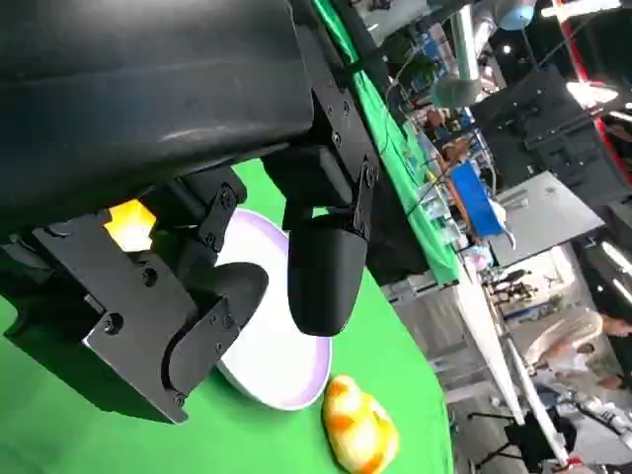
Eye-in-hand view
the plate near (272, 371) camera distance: 0.354 m
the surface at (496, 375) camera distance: 1.420 m
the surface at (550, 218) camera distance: 1.407 m
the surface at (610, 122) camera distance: 4.853 m
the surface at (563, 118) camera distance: 2.118 m
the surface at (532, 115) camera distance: 2.198 m
